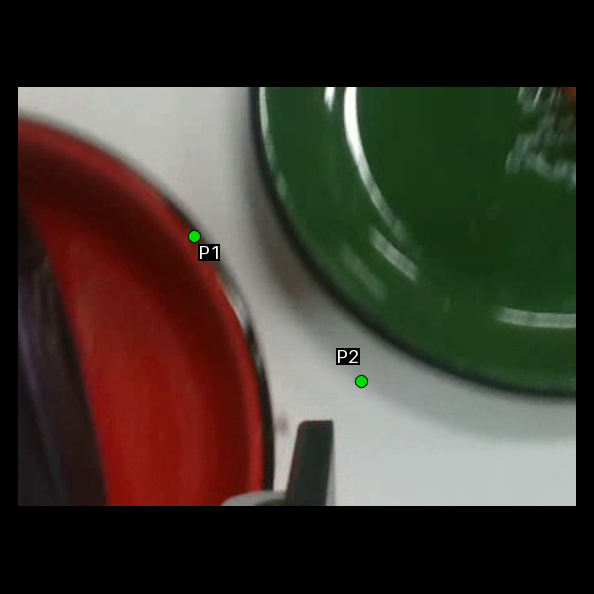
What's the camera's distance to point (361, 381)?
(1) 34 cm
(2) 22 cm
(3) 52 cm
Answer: (1) 34 cm
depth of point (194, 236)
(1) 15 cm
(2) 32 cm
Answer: (2) 32 cm
